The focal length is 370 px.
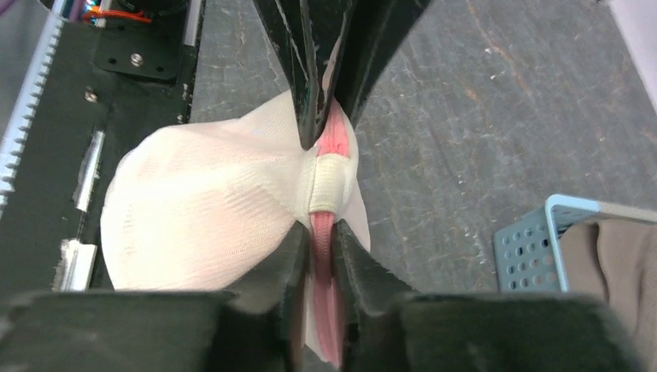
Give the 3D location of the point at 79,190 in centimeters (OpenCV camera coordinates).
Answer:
(-19.6, 0.3, 28.7)

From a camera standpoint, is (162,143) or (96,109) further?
(96,109)

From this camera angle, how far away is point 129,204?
17.6 cm

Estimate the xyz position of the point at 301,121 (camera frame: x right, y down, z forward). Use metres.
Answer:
(-0.011, -0.027, 0.155)

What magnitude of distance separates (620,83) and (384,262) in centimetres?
54.3

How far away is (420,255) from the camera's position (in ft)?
1.19

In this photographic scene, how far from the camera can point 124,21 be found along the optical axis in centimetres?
34.9

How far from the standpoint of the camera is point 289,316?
72mm

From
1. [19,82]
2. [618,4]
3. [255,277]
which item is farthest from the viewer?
[618,4]

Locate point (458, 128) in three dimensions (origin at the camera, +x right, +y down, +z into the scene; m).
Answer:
(0.156, -0.069, 0.445)

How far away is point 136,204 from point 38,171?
0.17m

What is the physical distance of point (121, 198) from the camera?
0.589 ft

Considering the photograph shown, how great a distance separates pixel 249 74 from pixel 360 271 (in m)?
0.33

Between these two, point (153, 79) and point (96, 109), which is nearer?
point (96, 109)

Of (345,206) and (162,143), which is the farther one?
(162,143)

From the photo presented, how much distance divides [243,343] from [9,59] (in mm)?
391

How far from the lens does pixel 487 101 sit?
0.48 m

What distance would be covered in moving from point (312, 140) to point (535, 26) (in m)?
0.59

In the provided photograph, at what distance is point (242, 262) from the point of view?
155 mm

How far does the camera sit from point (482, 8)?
558 mm

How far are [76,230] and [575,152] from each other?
574 millimetres

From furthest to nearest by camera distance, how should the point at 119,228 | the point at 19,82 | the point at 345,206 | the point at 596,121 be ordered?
the point at 596,121
the point at 19,82
the point at 119,228
the point at 345,206

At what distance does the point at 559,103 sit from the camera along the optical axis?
0.53 m
